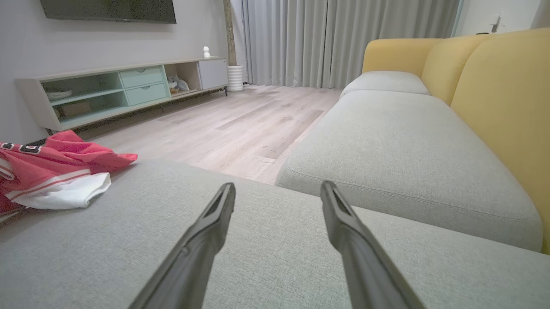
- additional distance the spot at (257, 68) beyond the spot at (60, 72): 218 centimetres
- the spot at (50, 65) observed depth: 156 centimetres
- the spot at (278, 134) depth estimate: 169 centimetres
